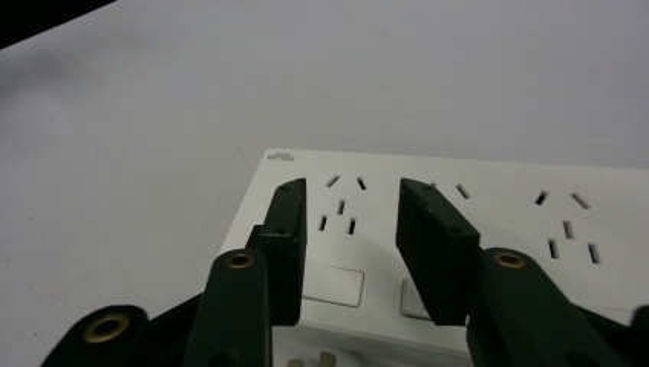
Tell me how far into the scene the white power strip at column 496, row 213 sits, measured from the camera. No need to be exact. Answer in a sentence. The white power strip at column 496, row 213 lies at roughly 134 millimetres from the camera.
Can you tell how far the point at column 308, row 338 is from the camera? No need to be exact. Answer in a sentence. The depth of the point at column 308, row 338 is 127 millimetres.
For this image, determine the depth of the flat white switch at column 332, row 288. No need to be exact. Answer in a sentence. The distance between the lens and the flat white switch at column 332, row 288 is 124 millimetres.
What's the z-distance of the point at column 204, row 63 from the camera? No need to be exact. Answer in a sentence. The point at column 204, row 63 sits 299 millimetres from the camera.
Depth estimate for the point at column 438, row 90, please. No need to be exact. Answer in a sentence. The distance between the lens and the point at column 438, row 90 is 224 millimetres.
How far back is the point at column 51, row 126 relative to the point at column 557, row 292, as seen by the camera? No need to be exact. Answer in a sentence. The depth offset of the point at column 51, row 126 relative to the point at column 557, row 292 is 215 millimetres.
